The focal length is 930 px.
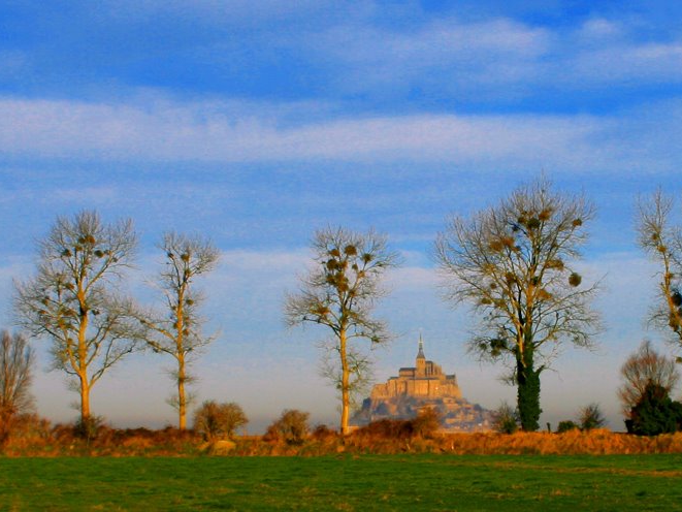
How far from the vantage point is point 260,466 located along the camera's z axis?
35136mm

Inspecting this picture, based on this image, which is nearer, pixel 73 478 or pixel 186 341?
pixel 73 478

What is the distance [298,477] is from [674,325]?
88.4 ft

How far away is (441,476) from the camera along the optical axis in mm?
30063

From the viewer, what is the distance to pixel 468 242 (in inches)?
2010

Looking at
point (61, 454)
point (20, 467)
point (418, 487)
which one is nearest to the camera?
point (418, 487)

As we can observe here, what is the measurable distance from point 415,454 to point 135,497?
20702 millimetres

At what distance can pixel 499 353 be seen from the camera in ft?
160

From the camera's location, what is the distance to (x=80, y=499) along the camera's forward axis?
2312 cm

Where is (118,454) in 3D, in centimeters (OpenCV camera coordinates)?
(-1034, 922, 4296)

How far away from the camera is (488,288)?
4916cm

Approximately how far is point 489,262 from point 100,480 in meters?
26.5

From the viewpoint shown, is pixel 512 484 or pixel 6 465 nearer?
pixel 512 484

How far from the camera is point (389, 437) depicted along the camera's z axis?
45.1m

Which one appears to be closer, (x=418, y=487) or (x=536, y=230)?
(x=418, y=487)

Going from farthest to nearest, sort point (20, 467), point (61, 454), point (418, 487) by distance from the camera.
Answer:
point (61, 454) → point (20, 467) → point (418, 487)

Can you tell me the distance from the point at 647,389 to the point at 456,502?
1049 inches

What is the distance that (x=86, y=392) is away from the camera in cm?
4861

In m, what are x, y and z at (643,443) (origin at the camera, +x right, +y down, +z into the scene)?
(13.47, 8.35, 42.07)

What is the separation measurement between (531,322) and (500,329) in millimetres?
1626

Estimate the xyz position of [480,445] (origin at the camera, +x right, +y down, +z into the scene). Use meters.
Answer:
(6.48, 8.83, 43.71)

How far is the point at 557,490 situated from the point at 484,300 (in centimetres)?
2451

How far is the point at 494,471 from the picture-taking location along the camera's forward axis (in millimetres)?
32417
